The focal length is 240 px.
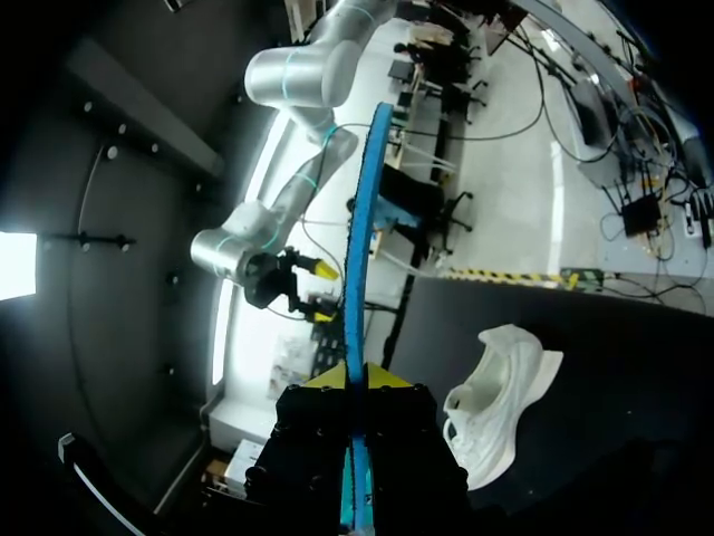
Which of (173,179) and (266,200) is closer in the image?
(173,179)

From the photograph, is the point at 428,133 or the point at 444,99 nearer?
the point at 444,99

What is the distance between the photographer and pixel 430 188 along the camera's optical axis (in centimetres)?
213.8

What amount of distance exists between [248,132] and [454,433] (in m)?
3.764

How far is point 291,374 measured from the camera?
10.660ft

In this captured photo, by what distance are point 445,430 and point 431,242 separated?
259.7 centimetres

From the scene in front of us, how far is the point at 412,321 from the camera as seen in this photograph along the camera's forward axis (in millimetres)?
863

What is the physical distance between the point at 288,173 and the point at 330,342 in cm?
244.0

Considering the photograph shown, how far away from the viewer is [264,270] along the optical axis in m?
0.408

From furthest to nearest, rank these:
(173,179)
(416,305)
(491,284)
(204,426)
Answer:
(204,426), (173,179), (416,305), (491,284)

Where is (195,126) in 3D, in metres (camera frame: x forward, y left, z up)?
(2.023, 2.056, 1.874)

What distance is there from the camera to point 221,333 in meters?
2.823

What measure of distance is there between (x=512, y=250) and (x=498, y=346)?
144.8 centimetres

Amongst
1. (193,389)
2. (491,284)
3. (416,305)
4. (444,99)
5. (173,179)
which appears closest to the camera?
(491,284)

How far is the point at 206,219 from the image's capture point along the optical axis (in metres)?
2.758

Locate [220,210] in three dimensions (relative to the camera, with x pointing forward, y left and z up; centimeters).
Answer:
(276.8, 188.7, 87.6)

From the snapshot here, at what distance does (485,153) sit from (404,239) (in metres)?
1.592

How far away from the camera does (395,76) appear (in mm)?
2942

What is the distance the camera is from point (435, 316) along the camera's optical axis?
67.5 centimetres

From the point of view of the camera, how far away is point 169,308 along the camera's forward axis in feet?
8.064

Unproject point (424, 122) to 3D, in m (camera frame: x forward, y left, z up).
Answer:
(3.132, -1.083, 2.456)

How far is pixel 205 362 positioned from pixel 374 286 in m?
3.096

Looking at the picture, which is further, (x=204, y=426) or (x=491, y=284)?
(x=204, y=426)
